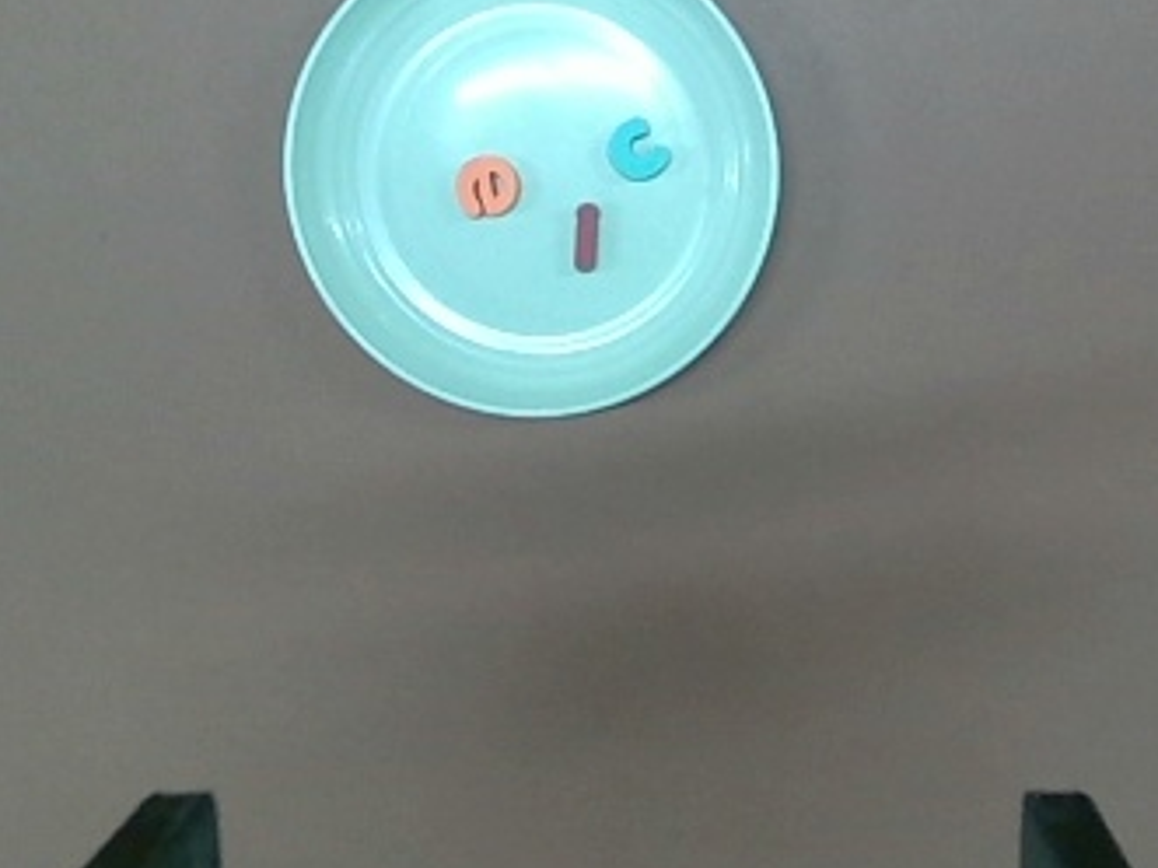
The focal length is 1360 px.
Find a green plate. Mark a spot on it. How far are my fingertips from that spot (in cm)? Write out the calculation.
Where the fingertips would meet: at (625, 822), depth ~ 16.4 cm
Green plate: at (418, 295), depth ~ 56.3 cm
Forward = object depth - fingertip depth = 56.3 - 16.4 = 39.9 cm
Right of the fingertips ~ -11.1 cm
Down from the fingertips ~ -6.8 cm
Distance = sqrt(forward**2 + right**2 + down**2) = sqrt(39.9**2 + (-11.1)**2 + (-6.8)**2) = 42.0 cm
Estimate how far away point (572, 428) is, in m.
0.58
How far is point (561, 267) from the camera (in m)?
0.56
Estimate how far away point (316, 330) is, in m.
0.57
